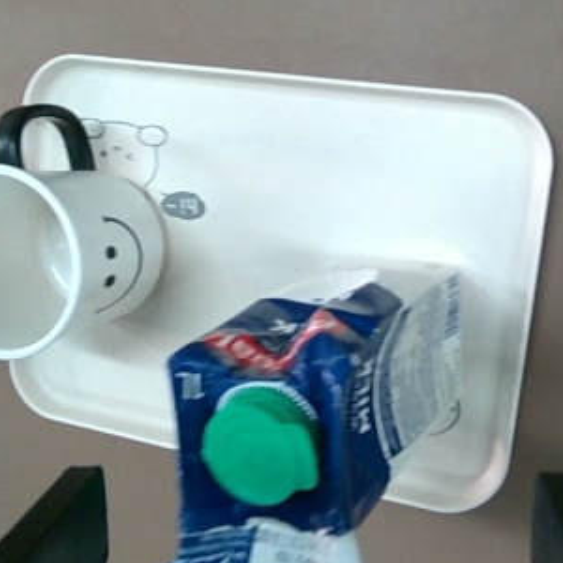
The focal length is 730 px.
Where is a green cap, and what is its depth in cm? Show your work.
Position in the image: (259, 449)
Edges: (259, 383), (259, 505)
Span in pixels = 505 − 383 = 122 px
Actual span ≈ 3.4 cm
Distance from the camera = focal length × actual span / span in pixels = 730 × 3.4 / 122 = 20.3 cm
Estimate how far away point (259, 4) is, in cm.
39.9
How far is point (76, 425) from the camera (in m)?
0.443
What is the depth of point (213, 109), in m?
0.409
